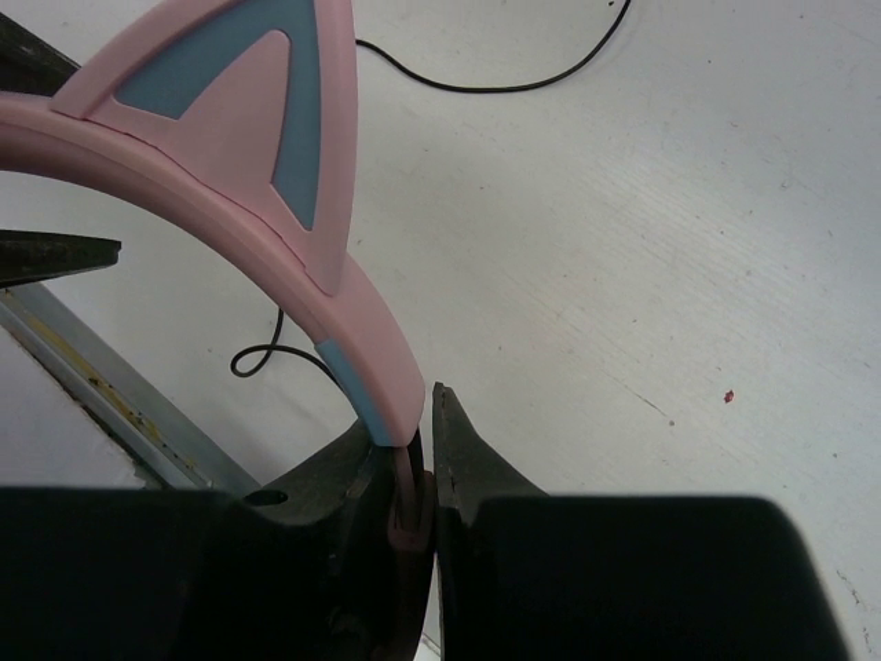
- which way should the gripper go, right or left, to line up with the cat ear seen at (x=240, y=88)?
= left
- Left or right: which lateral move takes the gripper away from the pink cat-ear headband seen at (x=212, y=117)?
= right
